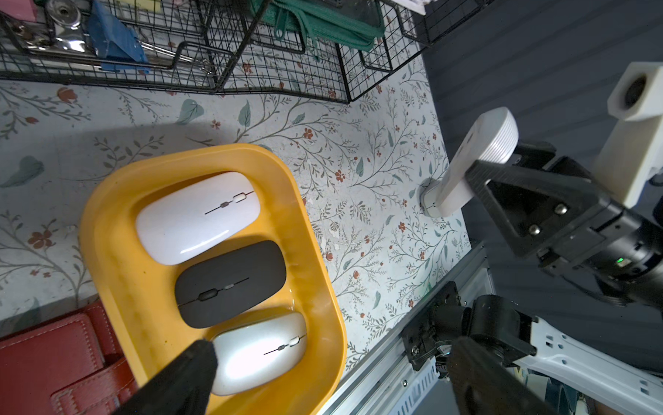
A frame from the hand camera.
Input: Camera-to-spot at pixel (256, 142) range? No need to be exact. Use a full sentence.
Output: The distance from the camera to the spot at pixel (256, 142) is 30 cm.
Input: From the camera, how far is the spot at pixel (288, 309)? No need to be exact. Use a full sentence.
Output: The estimated depth of the spot at pixel (288, 309) from the camera is 29 cm.
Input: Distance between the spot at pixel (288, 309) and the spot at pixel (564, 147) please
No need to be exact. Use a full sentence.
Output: The distance of the spot at pixel (288, 309) from the spot at pixel (564, 147) is about 61 cm.
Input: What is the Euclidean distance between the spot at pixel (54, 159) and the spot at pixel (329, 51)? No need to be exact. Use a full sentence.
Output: The direct distance between the spot at pixel (54, 159) and the spot at pixel (329, 51) works out to 36 cm.
